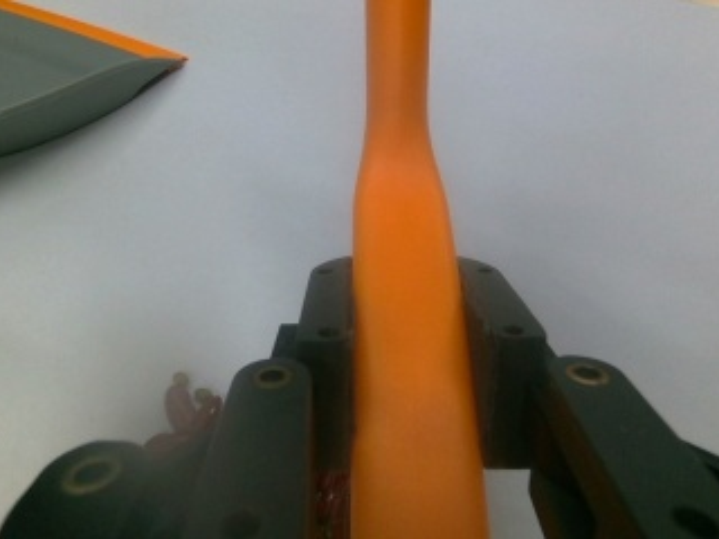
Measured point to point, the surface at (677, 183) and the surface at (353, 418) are 0.183 meters apart.
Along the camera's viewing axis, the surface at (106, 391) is 0.166 meters out.
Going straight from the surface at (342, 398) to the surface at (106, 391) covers 0.124 meters.
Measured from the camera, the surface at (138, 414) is 0.161 meters away.
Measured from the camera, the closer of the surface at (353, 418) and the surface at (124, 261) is the surface at (353, 418).
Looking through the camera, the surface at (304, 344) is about 0.078 meters away.
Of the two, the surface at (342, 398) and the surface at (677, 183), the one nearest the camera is the surface at (342, 398).
